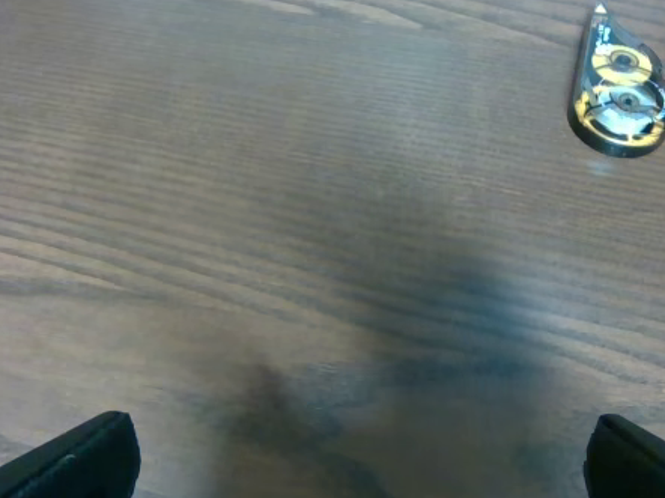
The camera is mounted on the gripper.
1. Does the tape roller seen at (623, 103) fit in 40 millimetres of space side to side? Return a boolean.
false
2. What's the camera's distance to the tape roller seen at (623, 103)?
~22.5 centimetres
